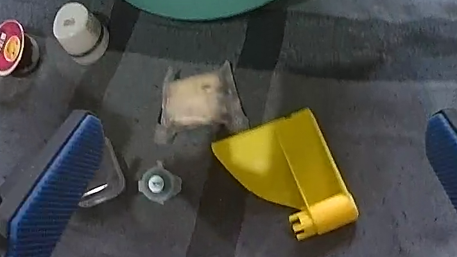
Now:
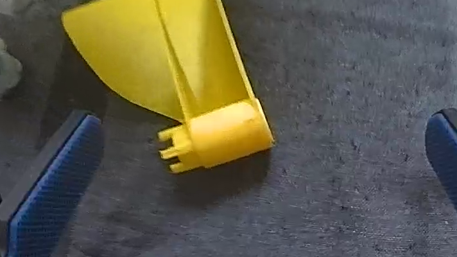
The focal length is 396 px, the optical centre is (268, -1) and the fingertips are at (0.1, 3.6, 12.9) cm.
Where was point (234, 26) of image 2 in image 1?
[331, 148]
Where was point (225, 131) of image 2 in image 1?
[332, 211]
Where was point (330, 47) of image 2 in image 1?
[387, 157]
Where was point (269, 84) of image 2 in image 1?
[352, 182]
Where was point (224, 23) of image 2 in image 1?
[324, 147]
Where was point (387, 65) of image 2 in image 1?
[422, 165]
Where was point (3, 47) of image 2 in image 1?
[163, 167]
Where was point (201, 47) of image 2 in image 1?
[311, 163]
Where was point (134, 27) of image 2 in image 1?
[265, 152]
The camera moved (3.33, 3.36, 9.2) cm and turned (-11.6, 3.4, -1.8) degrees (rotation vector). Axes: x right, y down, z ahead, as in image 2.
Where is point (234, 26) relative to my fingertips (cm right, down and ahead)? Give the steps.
In image 1: (331, 148)
Lens distortion: large, but it has little effect on this depth
Without the rotation = (331, 148) rotated by (11.6, -3.4, 1.8) degrees = (301, 63)
Disparity in x = 301 - 234 = 67 px
Pixels from centre = 301 - 268 = 33 px
Depth = (focal length · move right - pixels from centre · move ahead) / disparity = (396 · 3.33 - 33 · 9.2) / 67 = (1318.68 - 303.6) / 67 = 1015.08 / 67 = 15.2 cm
Right of the camera = (x - centre x) · depth / focal length = (234 - 268) · 15.2 / 396 = -1.3 cm
Down from the camera = (y - centre y) · depth / focal length = (26 - (-1)) · 15.2 / 396 = 1.0 cm
Offset = (right, down, depth) - fingertips = (-1.3, 1.0, 15.2) - (0.1, 3.6, 12.9) = (-1.4, -2.6, 2.3) cm
Is that point where the fingertips would close? no
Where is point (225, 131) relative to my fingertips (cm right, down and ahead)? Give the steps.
In image 1: (332, 211)
Lens distortion: too large to triangulate
Depth by eye ≈ 12.1 cm
Right of the camera ≈ -1.4 cm
Down from the camera ≈ 4.2 cm
Offset = (right, down, depth) - fingertips = (-1.4, 4.2, 12.1) - (0.1, 3.6, 12.9) = (-1.5, 0.6, -0.8) cm
Is that point where the fingertips would close? yes
